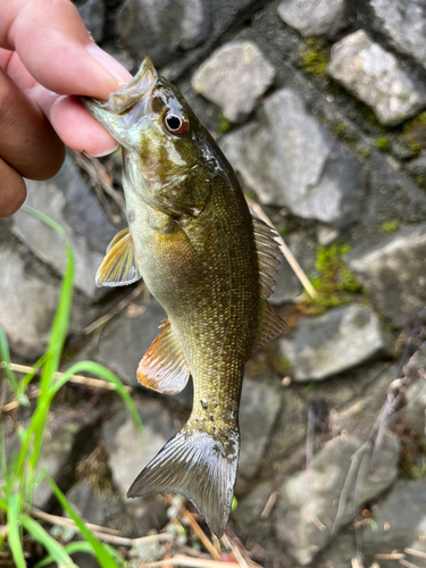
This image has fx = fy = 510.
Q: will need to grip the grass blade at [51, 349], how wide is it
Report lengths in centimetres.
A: 0.6 cm
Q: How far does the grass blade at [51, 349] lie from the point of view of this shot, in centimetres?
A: 22.1 cm
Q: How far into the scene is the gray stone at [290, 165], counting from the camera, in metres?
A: 0.257 m
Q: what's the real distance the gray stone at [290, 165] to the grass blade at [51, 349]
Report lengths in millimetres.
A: 145 mm
